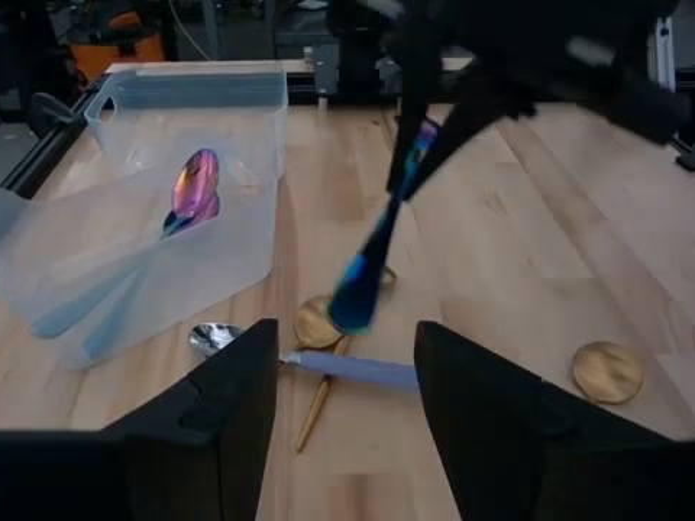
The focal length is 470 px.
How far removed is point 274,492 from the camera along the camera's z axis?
0.255 m

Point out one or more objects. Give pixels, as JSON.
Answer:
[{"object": "tilted clear tub", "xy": [36, 230]}]

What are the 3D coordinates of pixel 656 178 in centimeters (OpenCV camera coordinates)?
(33.3, -8.8, 53.0)

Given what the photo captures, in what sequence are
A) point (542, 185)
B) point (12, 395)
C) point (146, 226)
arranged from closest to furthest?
point (12, 395) < point (146, 226) < point (542, 185)

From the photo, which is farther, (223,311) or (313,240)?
(313,240)

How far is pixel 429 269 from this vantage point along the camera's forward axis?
402 millimetres

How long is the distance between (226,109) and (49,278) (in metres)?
0.352

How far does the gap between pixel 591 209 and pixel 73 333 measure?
473 mm

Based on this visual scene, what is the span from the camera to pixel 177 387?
69mm

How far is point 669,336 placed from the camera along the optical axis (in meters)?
0.358

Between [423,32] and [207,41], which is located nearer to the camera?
[423,32]

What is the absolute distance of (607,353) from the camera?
315 mm

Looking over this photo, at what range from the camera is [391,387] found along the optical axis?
1.021ft

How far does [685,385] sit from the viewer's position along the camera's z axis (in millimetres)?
325

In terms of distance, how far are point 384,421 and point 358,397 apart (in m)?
0.023

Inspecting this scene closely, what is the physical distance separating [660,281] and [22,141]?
2812 mm

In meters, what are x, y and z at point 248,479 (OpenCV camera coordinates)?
(-0.016, 0.035, 0.074)

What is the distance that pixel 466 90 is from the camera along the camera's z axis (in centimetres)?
22.0
